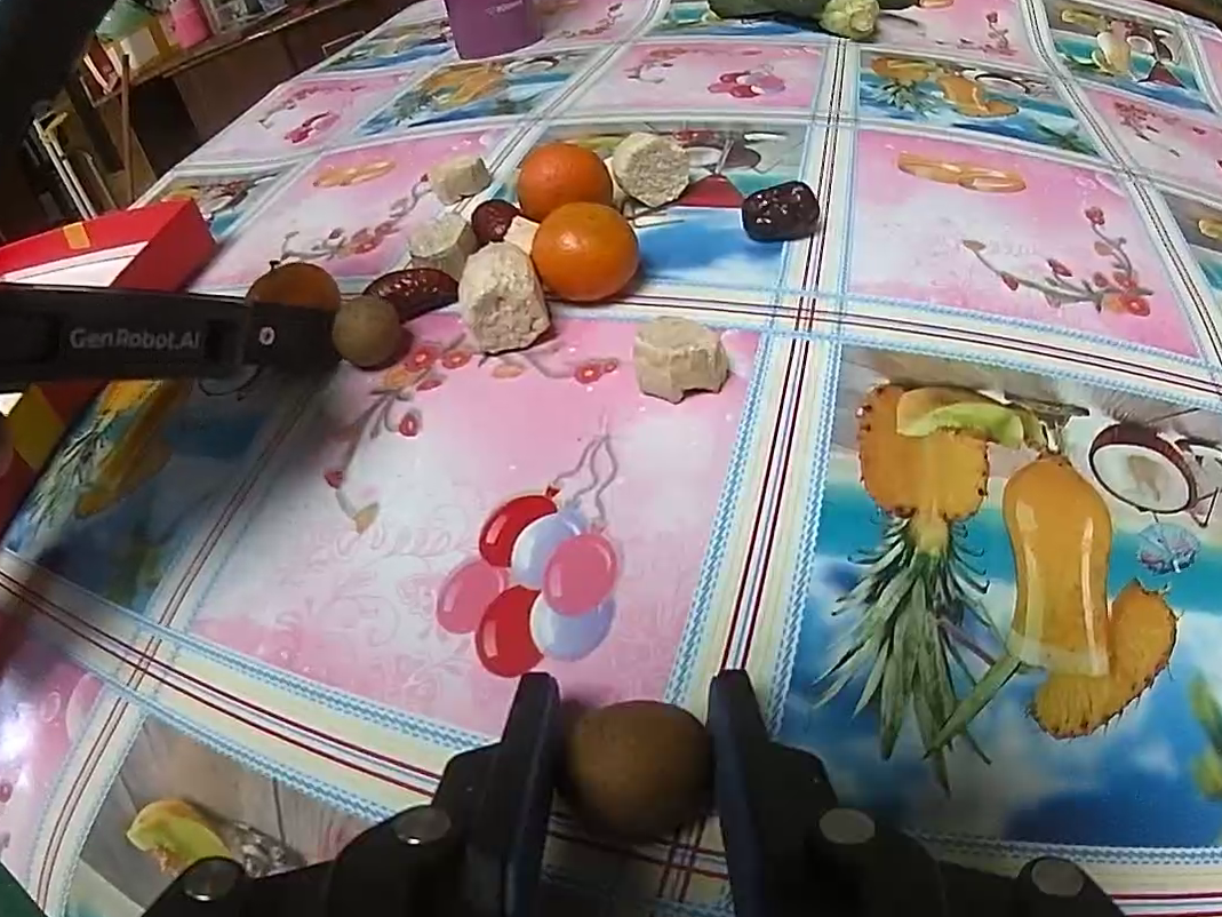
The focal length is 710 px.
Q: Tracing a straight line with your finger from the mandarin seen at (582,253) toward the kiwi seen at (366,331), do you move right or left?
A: left
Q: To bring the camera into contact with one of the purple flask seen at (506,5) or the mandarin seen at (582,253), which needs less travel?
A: the mandarin
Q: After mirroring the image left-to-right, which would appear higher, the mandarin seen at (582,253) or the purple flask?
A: the purple flask
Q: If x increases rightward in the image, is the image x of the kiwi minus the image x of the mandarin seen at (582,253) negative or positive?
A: negative
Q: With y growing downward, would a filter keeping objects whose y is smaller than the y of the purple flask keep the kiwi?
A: no
